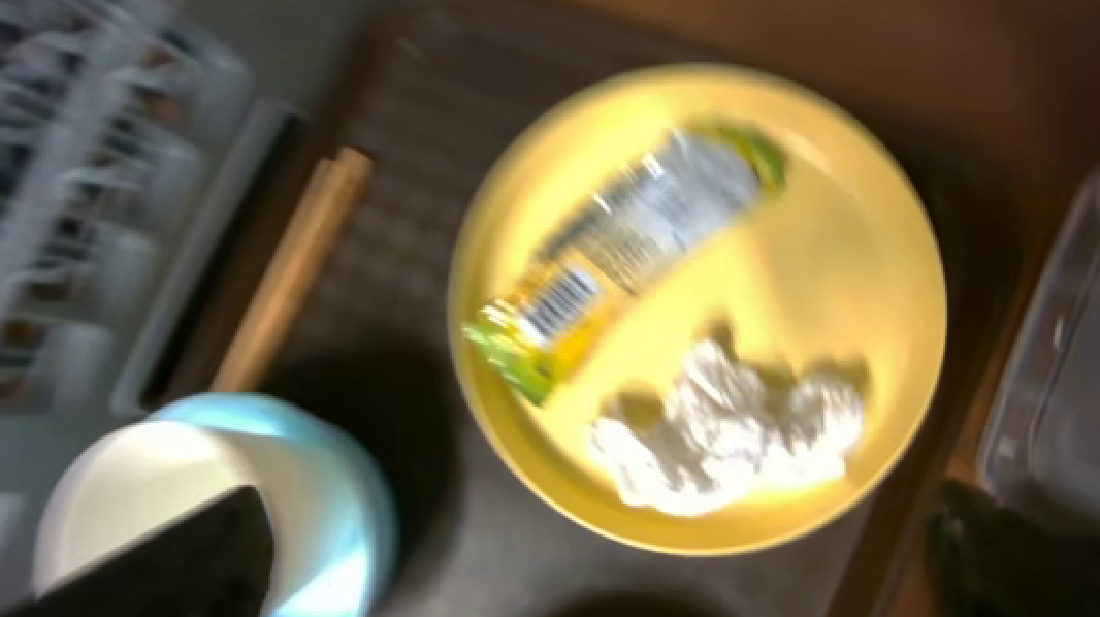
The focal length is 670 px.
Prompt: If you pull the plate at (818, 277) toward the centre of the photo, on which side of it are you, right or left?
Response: Left.

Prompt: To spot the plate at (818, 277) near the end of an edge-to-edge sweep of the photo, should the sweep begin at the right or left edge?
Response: Left.

